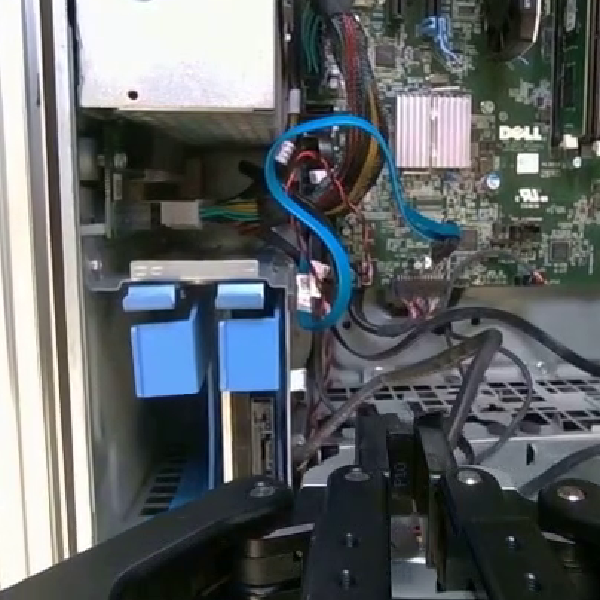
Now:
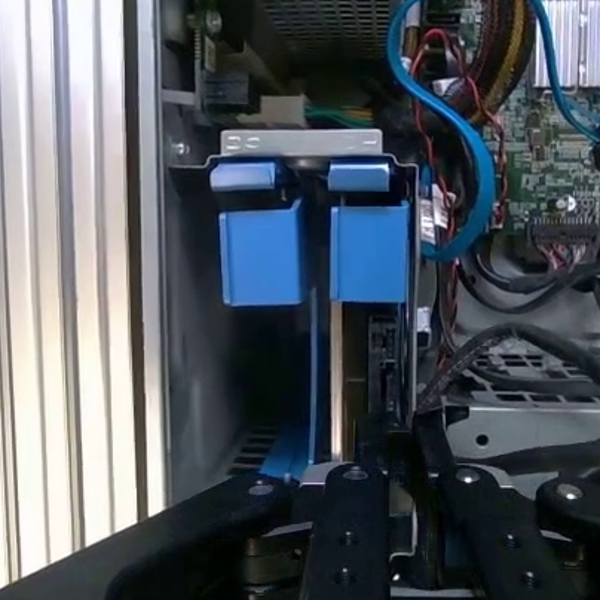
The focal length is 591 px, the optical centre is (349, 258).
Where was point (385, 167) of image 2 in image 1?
[261, 288]
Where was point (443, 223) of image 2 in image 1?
[318, 294]
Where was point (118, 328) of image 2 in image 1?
[30, 376]
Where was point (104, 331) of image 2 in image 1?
[16, 379]
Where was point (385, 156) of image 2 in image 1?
[261, 279]
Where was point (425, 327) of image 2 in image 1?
[301, 386]
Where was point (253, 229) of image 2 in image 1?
[158, 338]
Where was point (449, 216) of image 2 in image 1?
[323, 287]
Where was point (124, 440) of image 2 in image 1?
[38, 476]
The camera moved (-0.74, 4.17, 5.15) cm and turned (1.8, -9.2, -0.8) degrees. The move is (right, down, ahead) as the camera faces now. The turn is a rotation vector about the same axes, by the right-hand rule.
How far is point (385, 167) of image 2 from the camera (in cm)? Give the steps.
In image 1: (261, 288)
Lens distortion: small
With the camera's turn undone = (261, 288) rotated by (-1.8, 9.2, 0.8) degrees = (356, 306)
Shift in y = 306 − 167 = 139 px
Pixels from centre = 306 − 258 = 48 px
Depth = (focal length × move down − pixels from centre × move ahead) ÷ shift = (591 × 4.17 − 48 × 5.15) ÷ 139 = (2464.47 − 247.2) ÷ 139 = 2217.27 ÷ 139 = 16.0 cm
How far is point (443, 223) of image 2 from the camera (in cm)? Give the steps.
In image 1: (318, 294)
Lens distortion: small
With the camera's turn undone = (318, 294) rotated by (-1.8, 9.2, 0.8) degrees = (413, 313)
Shift in y = 313 − 223 = 90 px
Pixels from centre = 313 − 258 = 55 px
Depth = (focal length × move down − pixels from centre × move ahead) ÷ shift = (591 × 4.17 − 55 × 5.15) ÷ 90 = (2464.47 − 283.25) ÷ 90 = 2181.22 ÷ 90 = 24.2 cm
